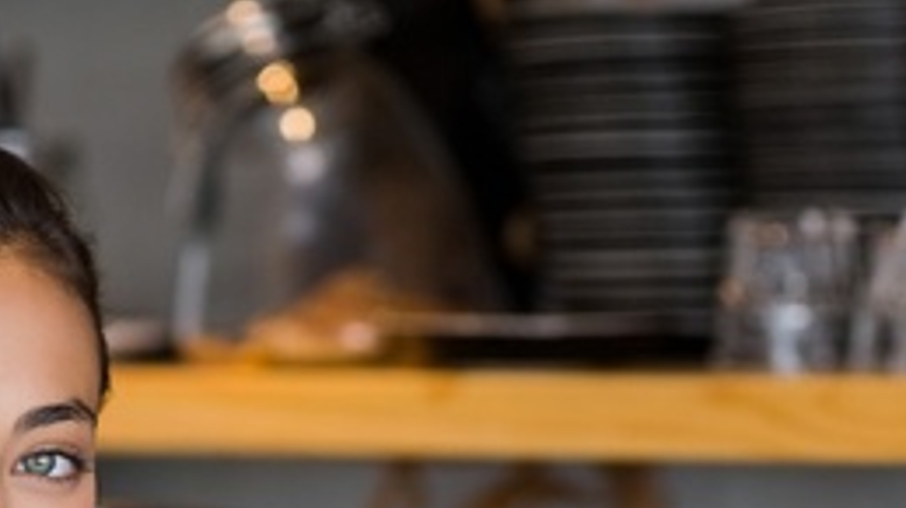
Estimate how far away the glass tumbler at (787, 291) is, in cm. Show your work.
Opposite edges: (787, 210), (787, 374)
Physical size ≈ 10.0 cm
Apparent size = 374 − 210 = 164 px
Focal length ≈ 3740 px
Distance from the camera = focal length × physical size ÷ apparent size = 3740 × 10.0 ÷ 164 = 228.0 cm
